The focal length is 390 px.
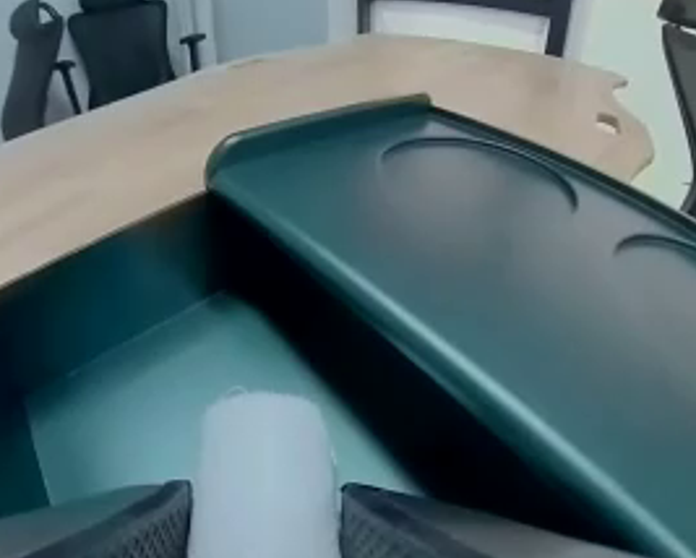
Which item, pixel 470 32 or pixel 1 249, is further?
pixel 470 32

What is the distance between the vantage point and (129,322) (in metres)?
0.155

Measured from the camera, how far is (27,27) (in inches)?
39.41

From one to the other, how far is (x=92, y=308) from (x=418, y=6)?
196.8 cm

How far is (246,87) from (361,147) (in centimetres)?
48.8

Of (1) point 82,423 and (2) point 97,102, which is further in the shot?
(2) point 97,102

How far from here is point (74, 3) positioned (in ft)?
4.386

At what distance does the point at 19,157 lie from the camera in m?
0.361

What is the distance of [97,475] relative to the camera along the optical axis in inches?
4.85

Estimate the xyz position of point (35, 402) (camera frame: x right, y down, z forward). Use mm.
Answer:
(-135, 56, 133)

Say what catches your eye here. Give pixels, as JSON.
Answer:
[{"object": "white roll", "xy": [264, 520]}]

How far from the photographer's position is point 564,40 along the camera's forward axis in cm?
138.0

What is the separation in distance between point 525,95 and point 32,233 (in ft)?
2.215

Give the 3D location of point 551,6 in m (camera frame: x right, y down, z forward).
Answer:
(0.838, -1.056, 1.325)

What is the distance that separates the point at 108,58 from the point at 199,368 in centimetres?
197.0

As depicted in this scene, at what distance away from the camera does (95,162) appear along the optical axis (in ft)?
1.097

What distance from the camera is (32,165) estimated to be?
0.340 m

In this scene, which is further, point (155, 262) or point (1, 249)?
point (1, 249)
